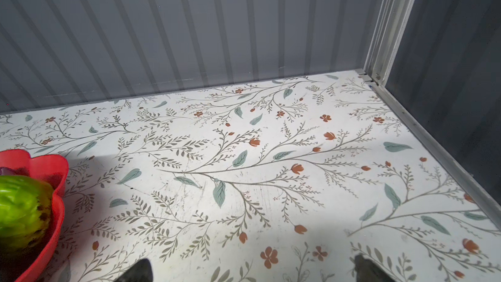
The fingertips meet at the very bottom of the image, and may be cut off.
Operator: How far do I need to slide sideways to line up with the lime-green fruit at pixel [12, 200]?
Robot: Left: 8.4 in
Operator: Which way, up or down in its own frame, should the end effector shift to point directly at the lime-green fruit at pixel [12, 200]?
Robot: Down
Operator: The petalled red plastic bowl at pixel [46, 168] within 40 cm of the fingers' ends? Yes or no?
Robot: Yes
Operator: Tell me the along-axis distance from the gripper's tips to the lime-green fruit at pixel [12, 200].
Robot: 3.4 in
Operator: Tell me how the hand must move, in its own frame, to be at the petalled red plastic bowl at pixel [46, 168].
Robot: Left: 9.4 in, down: 1.4 in, forward: 5.8 in
